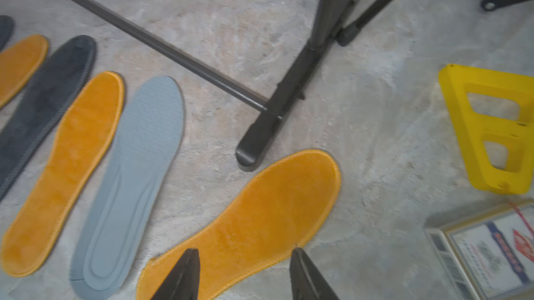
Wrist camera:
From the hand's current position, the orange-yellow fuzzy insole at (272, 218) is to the right.
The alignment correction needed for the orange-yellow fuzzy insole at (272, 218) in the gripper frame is 0.031 m to the right and 0.077 m down.
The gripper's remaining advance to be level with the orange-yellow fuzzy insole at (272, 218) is 0.095 m.
